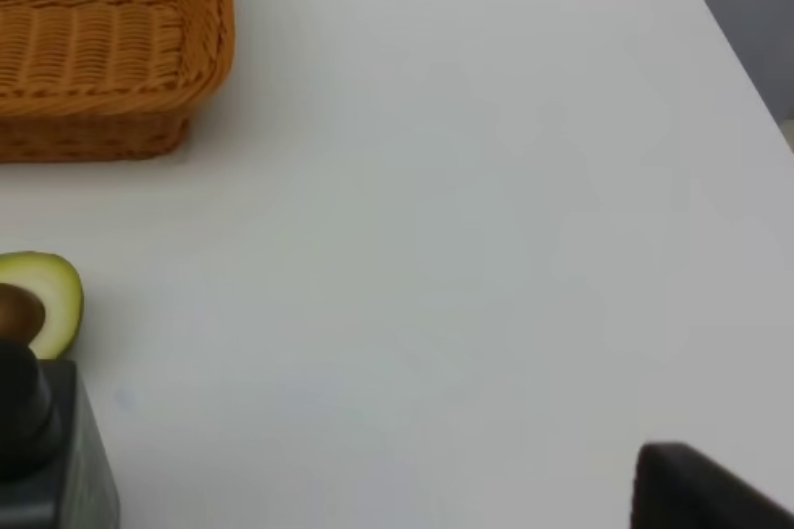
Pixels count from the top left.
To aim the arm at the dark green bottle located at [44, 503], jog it 0.075 m left and 0.112 m down.
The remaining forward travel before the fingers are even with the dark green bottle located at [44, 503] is 0.150 m.
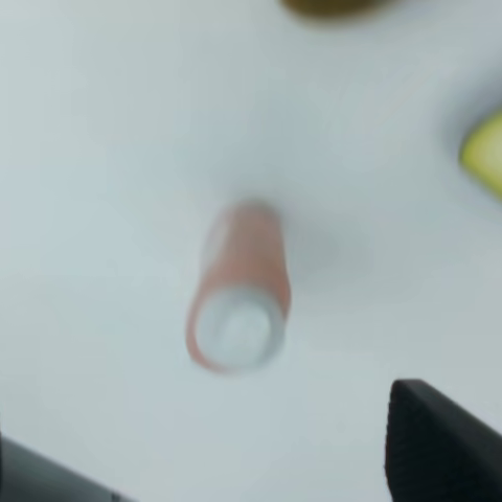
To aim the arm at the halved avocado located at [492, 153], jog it 0.123 m right and 0.015 m up.
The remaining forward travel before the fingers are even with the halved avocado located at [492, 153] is 0.151 m.
